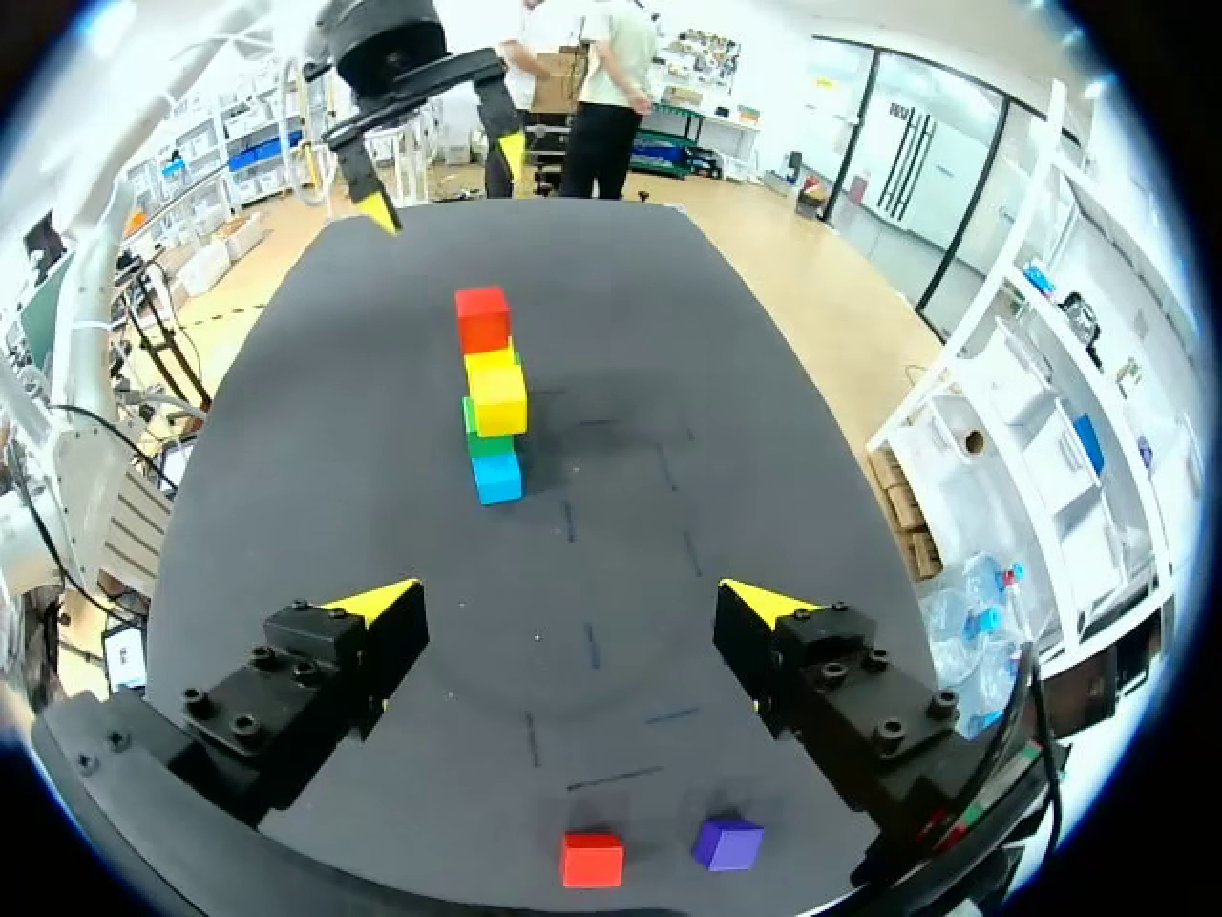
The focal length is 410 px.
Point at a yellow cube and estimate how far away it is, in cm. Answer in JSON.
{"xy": [499, 386], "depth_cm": 23.0}
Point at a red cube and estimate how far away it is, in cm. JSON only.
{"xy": [482, 306], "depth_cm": 22.9}
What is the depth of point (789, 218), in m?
2.768
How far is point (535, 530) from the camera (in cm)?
27.4
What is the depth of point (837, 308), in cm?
192.4
